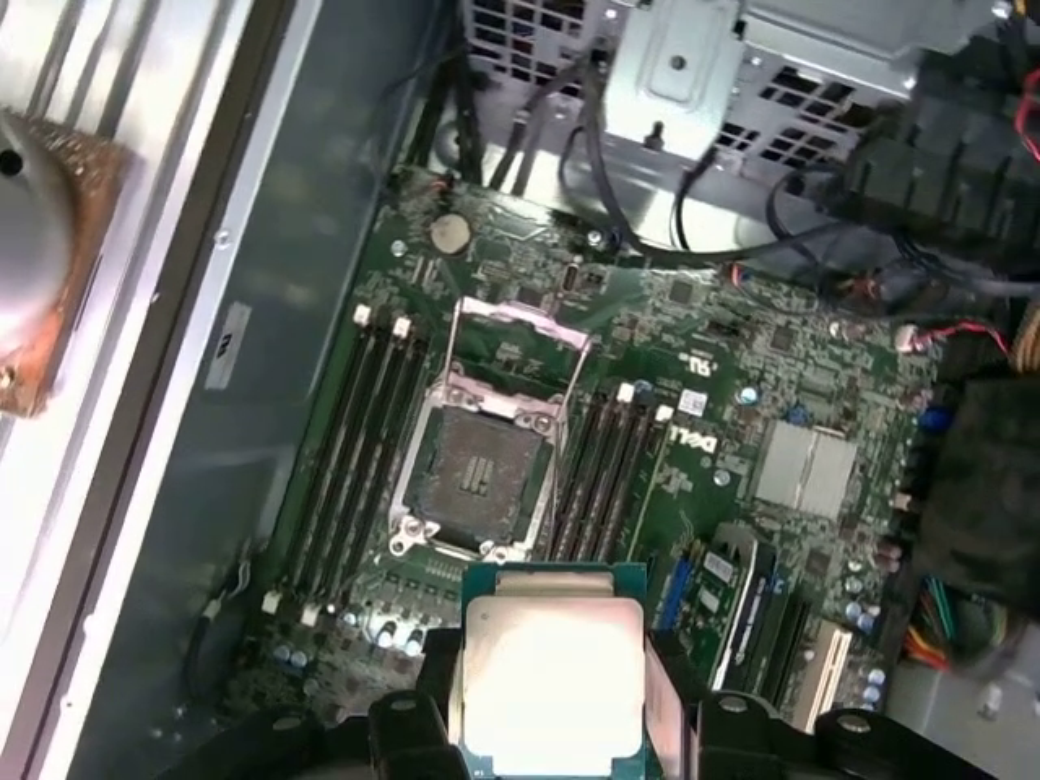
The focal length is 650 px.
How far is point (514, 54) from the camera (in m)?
0.319
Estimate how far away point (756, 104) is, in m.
0.297
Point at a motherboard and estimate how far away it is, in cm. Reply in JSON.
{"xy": [532, 398], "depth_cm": 31.9}
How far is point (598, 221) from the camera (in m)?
0.335
